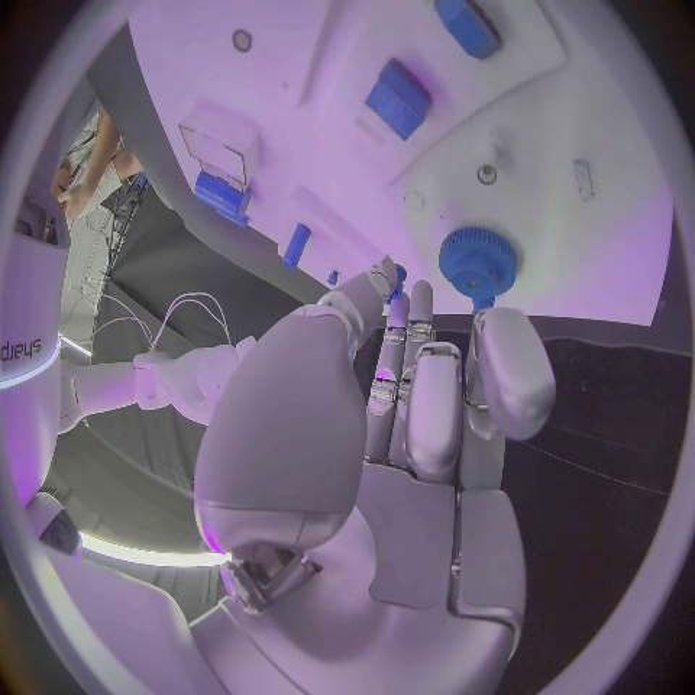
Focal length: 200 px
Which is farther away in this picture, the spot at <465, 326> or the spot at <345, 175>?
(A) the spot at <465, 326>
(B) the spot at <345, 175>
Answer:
A
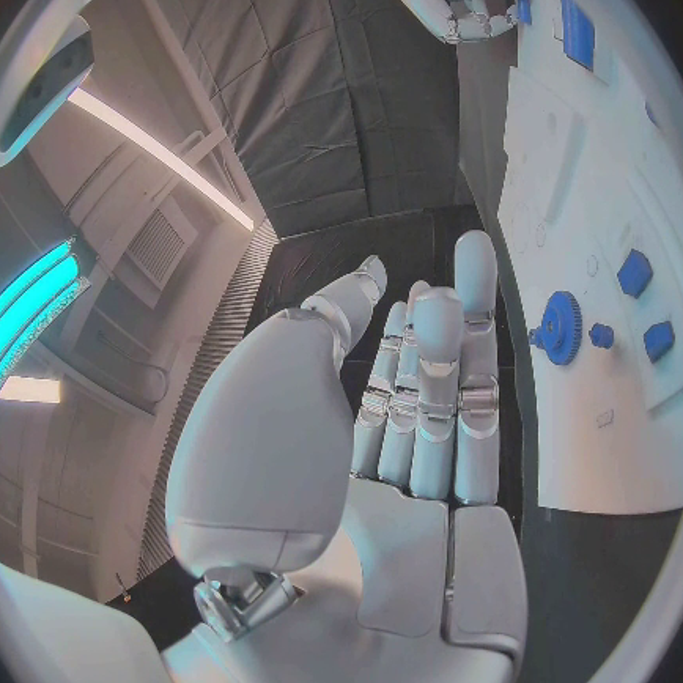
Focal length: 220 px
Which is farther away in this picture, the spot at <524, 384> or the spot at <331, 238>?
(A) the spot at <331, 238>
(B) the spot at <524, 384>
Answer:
A
